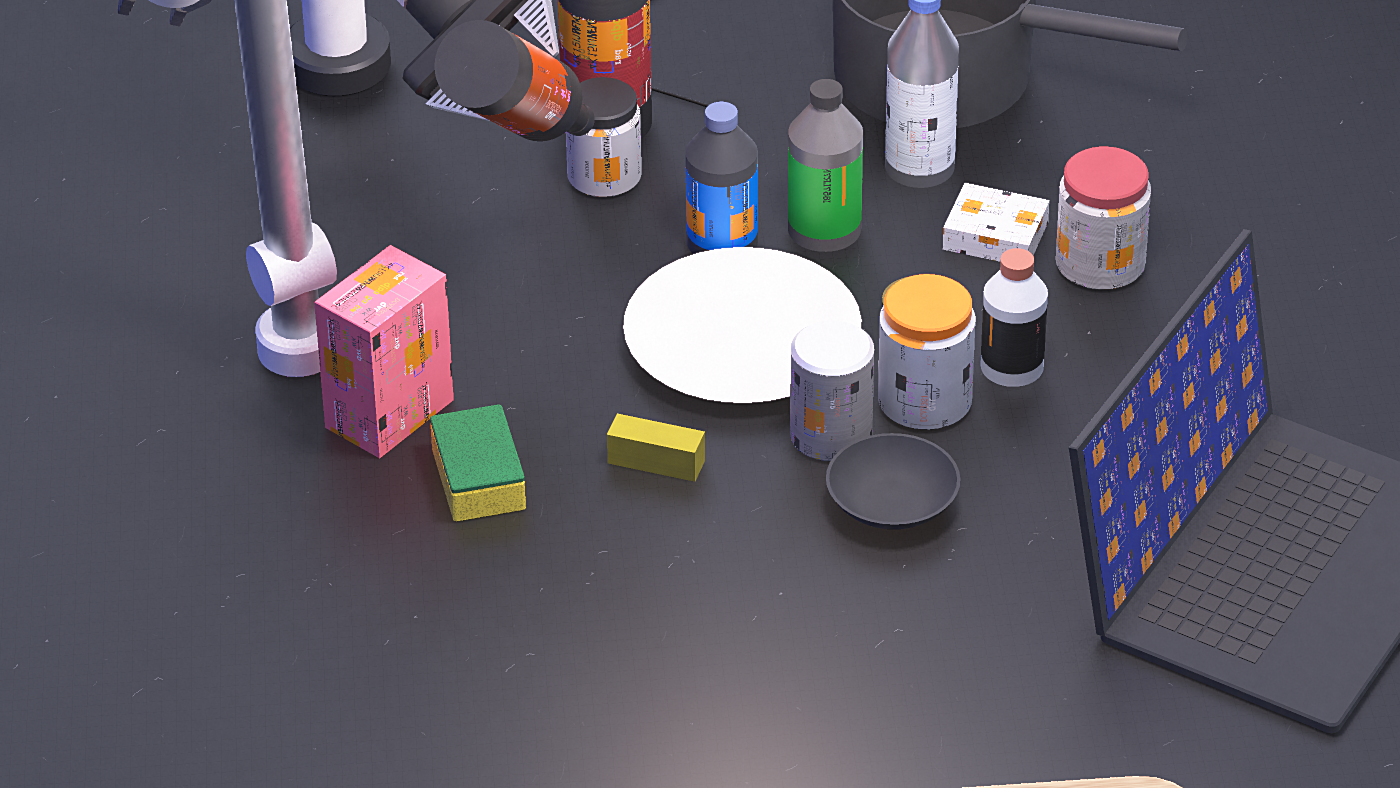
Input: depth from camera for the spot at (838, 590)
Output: Roughly 3.9 meters
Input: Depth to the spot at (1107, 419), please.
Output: Roughly 3.8 meters
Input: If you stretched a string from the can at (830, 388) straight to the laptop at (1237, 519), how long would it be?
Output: Roughly 0.4 meters
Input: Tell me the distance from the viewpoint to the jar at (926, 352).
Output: Roughly 4.0 meters
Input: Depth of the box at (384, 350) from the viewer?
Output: Roughly 4.0 meters
